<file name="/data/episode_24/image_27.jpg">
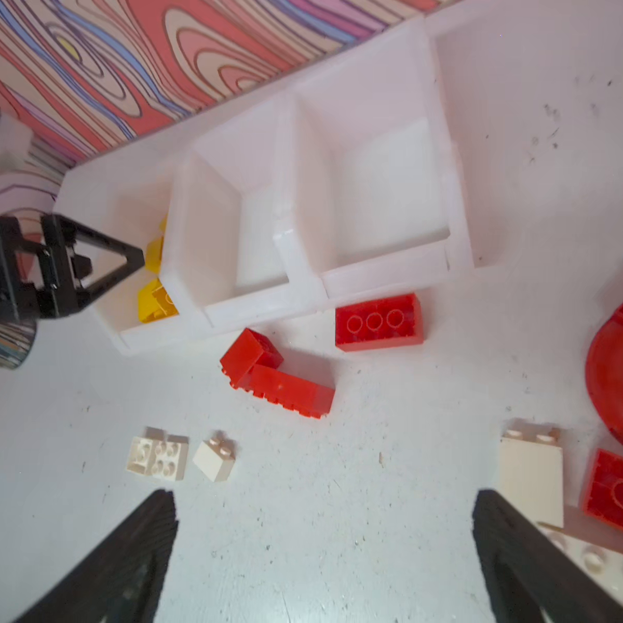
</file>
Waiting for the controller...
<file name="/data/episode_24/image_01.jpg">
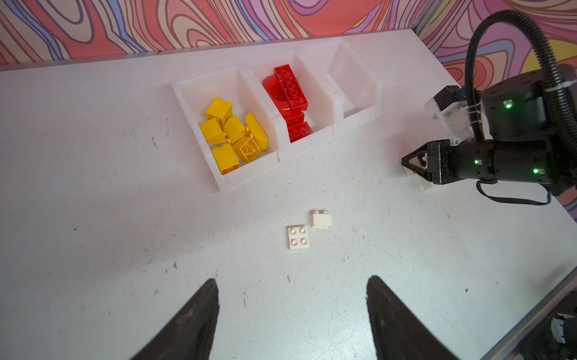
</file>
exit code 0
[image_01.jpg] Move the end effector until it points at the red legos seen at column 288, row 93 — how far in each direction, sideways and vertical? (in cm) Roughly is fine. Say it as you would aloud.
Right: zero centimetres, up: five centimetres.
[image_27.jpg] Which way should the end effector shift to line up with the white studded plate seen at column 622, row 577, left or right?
Right.
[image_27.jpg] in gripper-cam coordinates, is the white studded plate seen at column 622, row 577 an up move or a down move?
Down.
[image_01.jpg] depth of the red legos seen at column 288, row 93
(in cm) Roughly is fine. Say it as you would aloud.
Thirty-nine centimetres.
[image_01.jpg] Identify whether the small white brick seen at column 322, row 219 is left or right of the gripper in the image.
Right.
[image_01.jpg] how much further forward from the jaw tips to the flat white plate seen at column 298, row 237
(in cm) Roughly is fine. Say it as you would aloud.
Nineteen centimetres.
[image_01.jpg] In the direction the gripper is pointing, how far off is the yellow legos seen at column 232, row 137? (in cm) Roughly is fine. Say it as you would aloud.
Twenty-nine centimetres.
